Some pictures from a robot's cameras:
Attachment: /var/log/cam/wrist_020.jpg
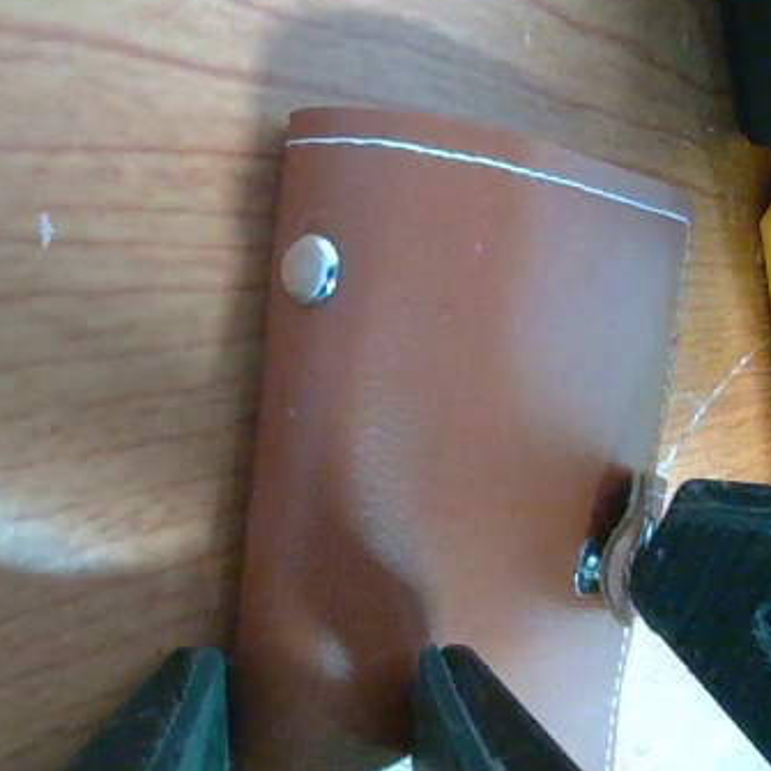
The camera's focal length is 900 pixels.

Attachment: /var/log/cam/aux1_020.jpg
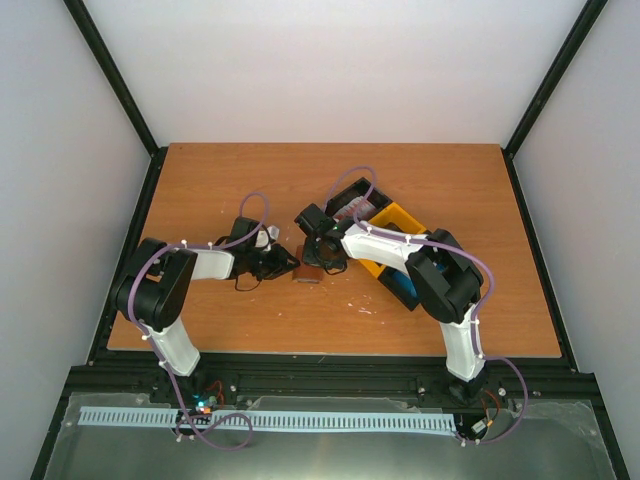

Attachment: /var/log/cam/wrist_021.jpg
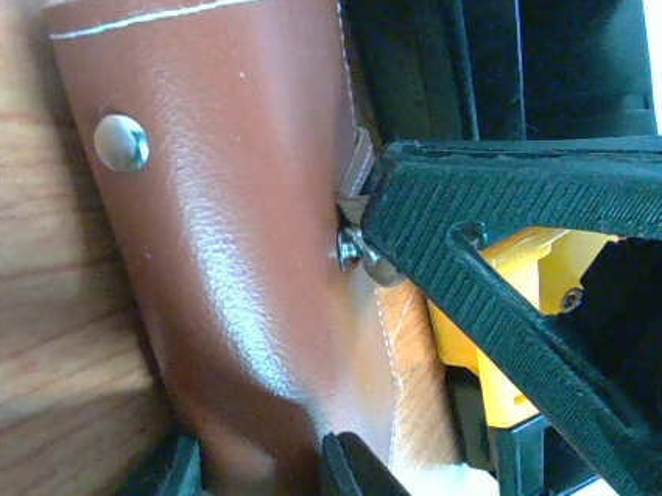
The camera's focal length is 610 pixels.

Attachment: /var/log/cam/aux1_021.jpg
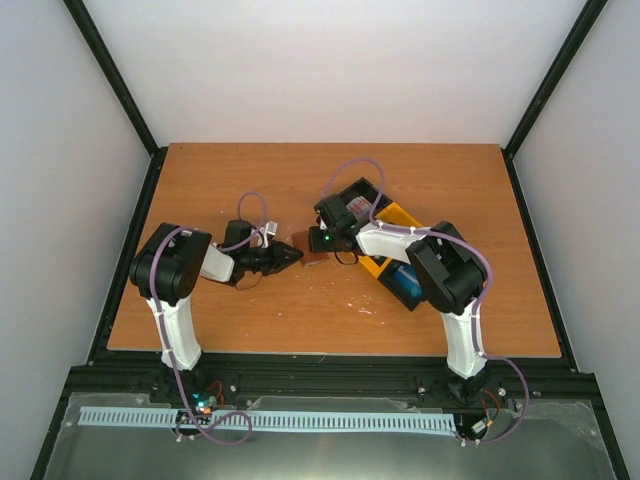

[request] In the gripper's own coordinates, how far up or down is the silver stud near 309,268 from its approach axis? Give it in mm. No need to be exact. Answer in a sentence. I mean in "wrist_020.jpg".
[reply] The TCP, moving up or down in the tool frame to center on the silver stud near 309,268, needs to go 46 millimetres up.
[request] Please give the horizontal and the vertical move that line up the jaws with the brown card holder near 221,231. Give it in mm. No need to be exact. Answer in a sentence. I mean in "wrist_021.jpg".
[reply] To aim the arm at the brown card holder near 221,231, jog it 5 millimetres left and 41 millimetres up.
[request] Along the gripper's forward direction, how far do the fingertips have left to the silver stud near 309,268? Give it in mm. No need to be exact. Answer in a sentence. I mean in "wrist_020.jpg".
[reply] Only counting the approach direction, the silver stud near 309,268 is forward of the fingertip plane by 7 millimetres.
